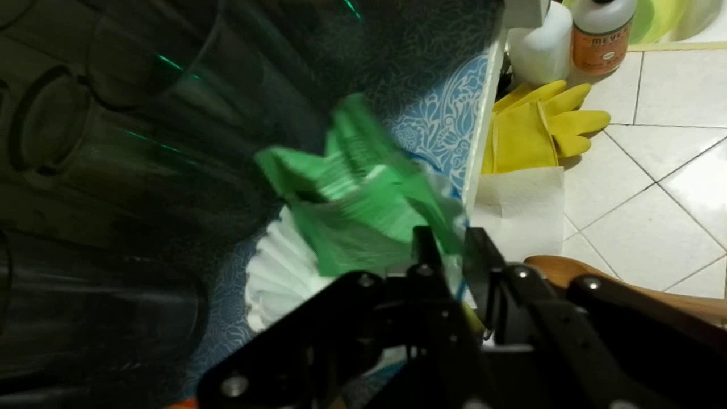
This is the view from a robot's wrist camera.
Prompt: Quick one: the surface at (218, 69) or the blue-and-white patterned liner at (440, 122), which is farther out from the camera?
Response: My answer is the blue-and-white patterned liner at (440, 122).

Prompt: Which is the more distant of the surface at (669, 265) and the surface at (249, 40)?
Response: The surface at (669, 265) is further away.

Prompt: Taking depth into account, what's the distance between the surface at (249, 40) and the blue-and-white patterned liner at (440, 122)?
Response: Just about 4.8 inches.

Prompt: What's the spatial distance between the surface at (669, 265) and the surface at (675, 71)?
Response: The distance is about 9.9 inches.

Prompt: For this image, determine the depth of the surface at (372, 274).
Response: It's 4.7 inches away.

Prompt: camera to the surface at (654, 262) longer than camera to the surface at (243, 83)? Yes or no?
Response: Yes

